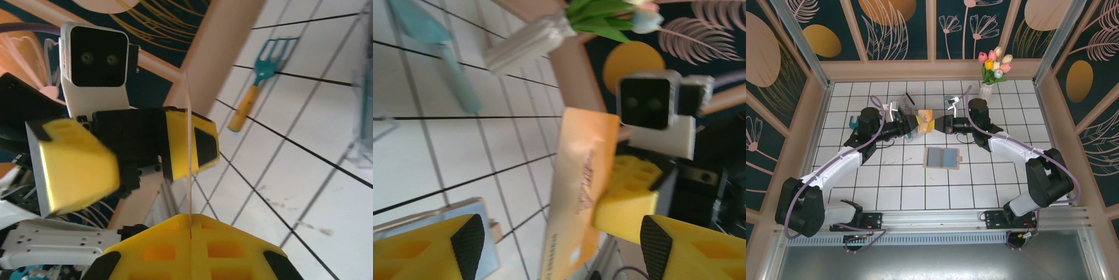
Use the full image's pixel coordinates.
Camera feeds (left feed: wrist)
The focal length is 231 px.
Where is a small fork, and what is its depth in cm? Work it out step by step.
Pixel: (255, 90)
Edge pixels: (231, 130), (283, 38)
Size in the image = √((283 − 231)² + (130 − 38)²) = 106 px
True size ≈ 21.1 cm
Depth = focal length × true size / size in the image = 231 × 21.1 / 106 = 46.0 cm
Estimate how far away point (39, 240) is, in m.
0.41
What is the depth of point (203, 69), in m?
0.67
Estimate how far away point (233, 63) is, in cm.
61.5
